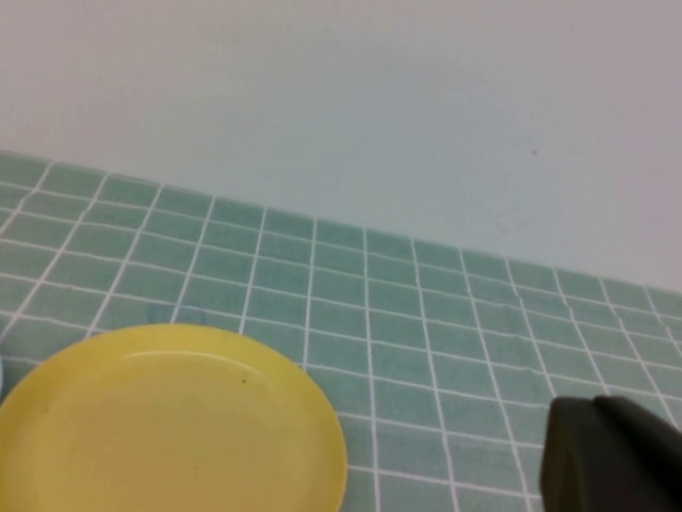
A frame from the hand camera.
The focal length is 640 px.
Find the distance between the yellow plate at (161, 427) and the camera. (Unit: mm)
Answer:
380
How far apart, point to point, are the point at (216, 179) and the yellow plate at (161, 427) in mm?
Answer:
284
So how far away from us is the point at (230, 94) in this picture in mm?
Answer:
552
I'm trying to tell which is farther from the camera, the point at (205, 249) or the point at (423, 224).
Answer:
point at (423, 224)
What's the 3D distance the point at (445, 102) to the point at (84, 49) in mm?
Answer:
303
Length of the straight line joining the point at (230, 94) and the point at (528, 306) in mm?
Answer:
325
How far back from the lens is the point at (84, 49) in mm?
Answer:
532
